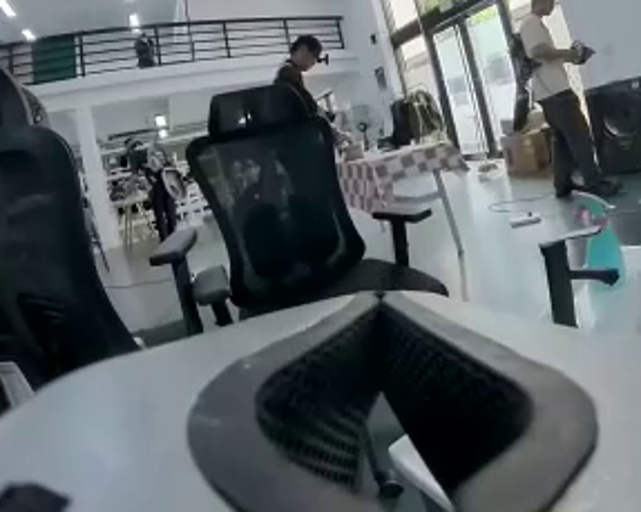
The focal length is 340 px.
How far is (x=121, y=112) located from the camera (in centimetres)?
564.5

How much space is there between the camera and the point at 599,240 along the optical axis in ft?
1.872

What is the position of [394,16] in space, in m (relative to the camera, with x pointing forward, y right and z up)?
(5.099, 1.324, 4.409)

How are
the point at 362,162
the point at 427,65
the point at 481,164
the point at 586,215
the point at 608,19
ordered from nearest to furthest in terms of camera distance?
the point at 586,215 < the point at 362,162 < the point at 608,19 < the point at 481,164 < the point at 427,65

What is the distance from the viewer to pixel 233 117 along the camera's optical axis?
1.094 meters

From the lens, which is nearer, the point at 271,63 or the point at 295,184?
the point at 295,184

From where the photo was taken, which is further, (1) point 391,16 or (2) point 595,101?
(1) point 391,16

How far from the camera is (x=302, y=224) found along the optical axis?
1.206 m

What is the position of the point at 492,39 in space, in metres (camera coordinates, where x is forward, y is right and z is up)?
(3.881, 2.589, 3.111)

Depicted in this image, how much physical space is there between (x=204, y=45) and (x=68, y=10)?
2703 millimetres

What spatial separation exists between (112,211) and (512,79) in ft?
22.082

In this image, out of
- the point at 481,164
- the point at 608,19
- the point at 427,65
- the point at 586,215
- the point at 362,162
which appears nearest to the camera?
the point at 586,215

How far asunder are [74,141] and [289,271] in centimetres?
577.1

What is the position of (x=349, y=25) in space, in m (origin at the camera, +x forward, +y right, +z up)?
(5.621, 0.484, 4.524)

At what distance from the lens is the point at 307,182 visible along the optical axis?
1196mm

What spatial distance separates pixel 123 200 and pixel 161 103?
2.092 m

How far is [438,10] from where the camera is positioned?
422.4 centimetres

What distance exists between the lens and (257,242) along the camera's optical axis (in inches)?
45.69

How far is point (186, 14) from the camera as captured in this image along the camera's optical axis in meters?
5.003

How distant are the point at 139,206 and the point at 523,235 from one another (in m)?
5.606

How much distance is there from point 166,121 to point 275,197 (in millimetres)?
6142

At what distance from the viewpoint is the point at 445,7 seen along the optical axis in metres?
4.108

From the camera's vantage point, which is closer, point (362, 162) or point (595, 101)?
point (362, 162)
